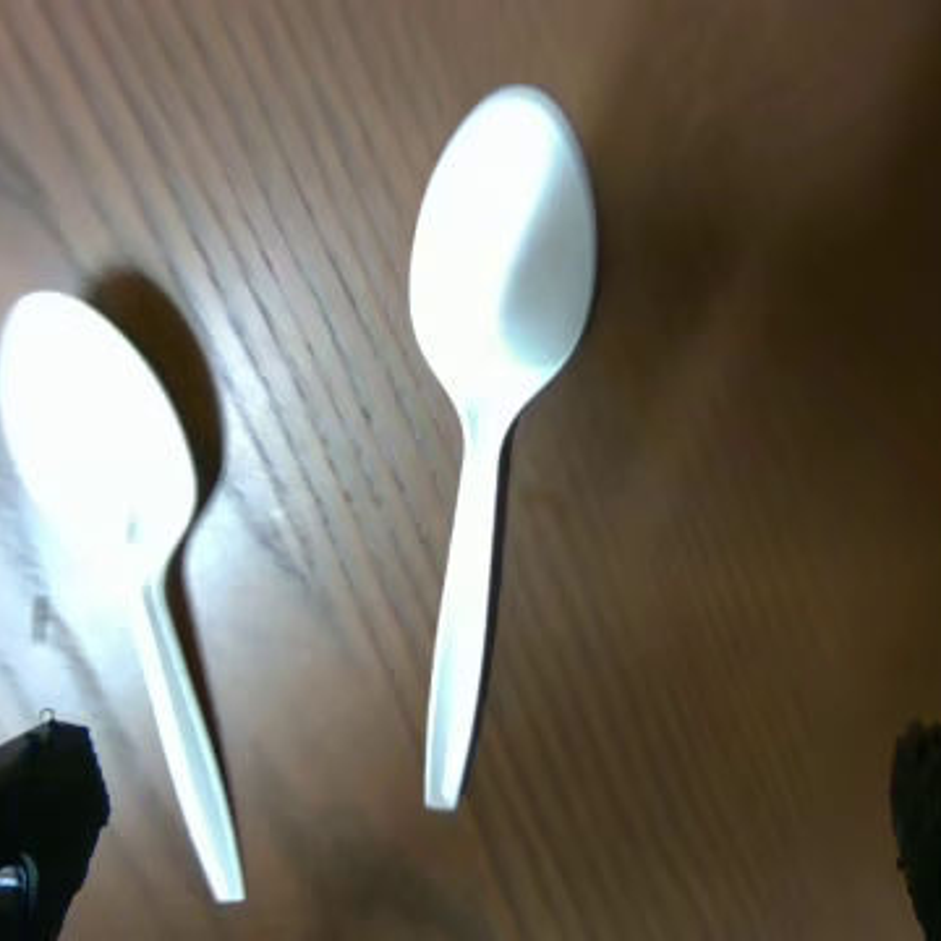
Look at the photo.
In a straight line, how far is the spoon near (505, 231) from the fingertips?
Roughly 114 millimetres.

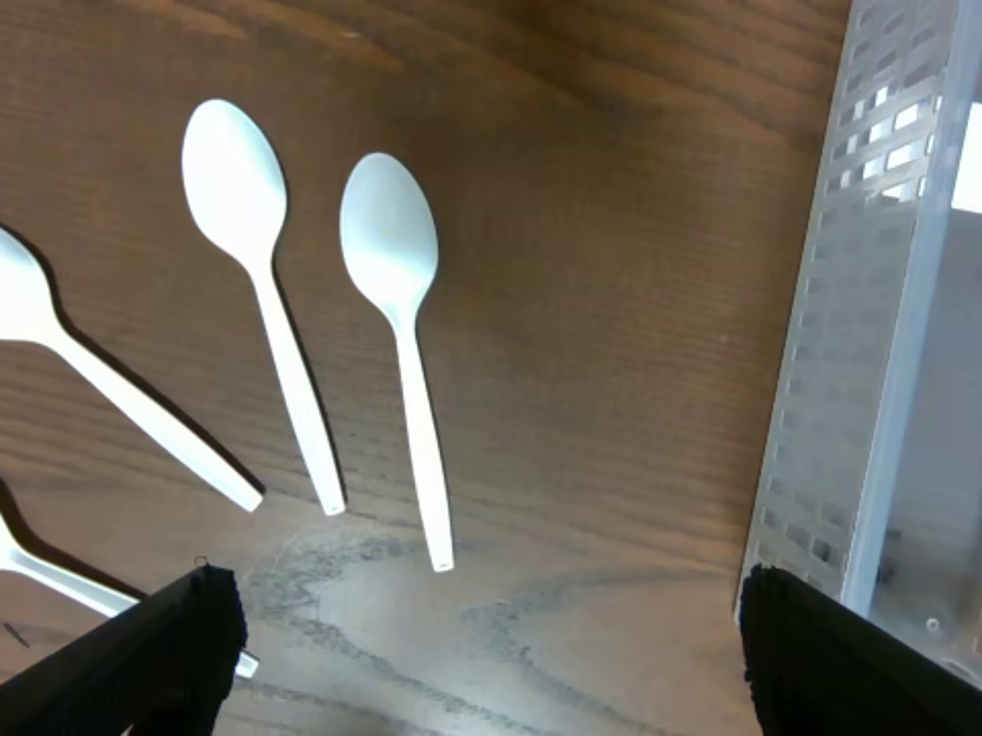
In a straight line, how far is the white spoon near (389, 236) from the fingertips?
Roughly 195 millimetres.

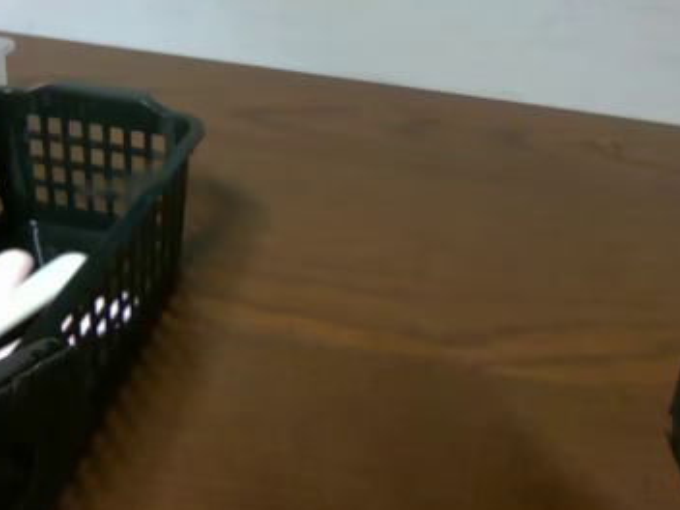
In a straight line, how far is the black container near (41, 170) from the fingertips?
Roughly 339 millimetres.

